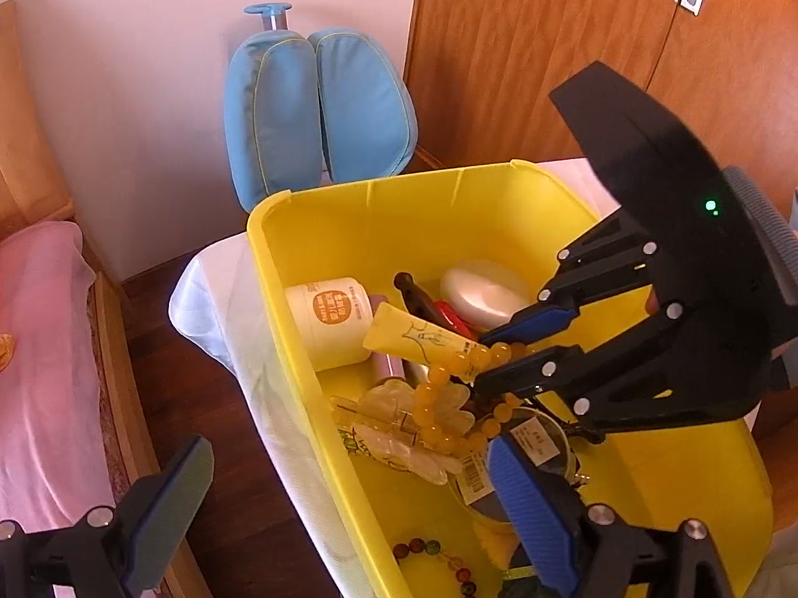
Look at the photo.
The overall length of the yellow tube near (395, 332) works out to 45 mm.
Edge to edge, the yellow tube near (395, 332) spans 23 mm.
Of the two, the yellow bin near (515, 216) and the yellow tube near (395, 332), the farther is the yellow bin.
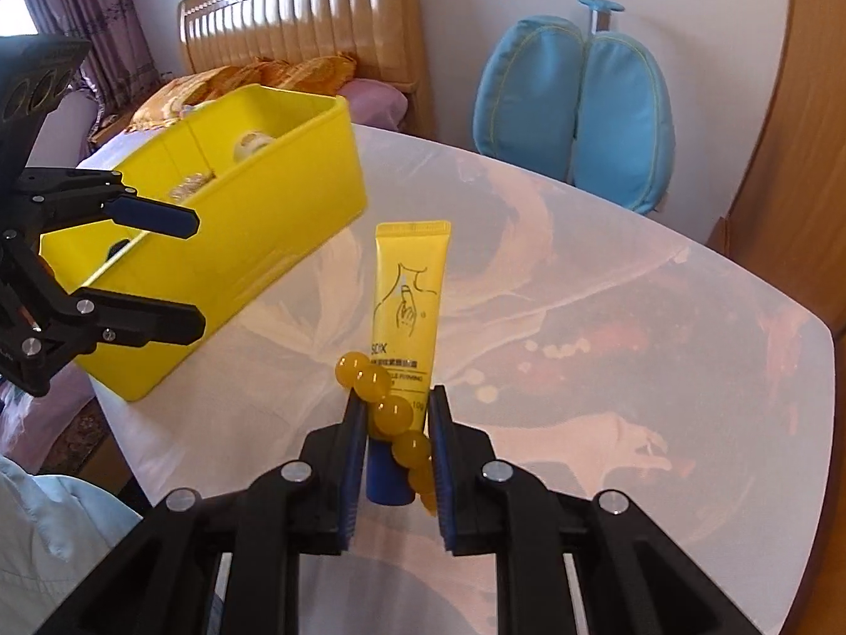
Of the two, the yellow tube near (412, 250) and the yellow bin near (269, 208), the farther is the yellow bin.
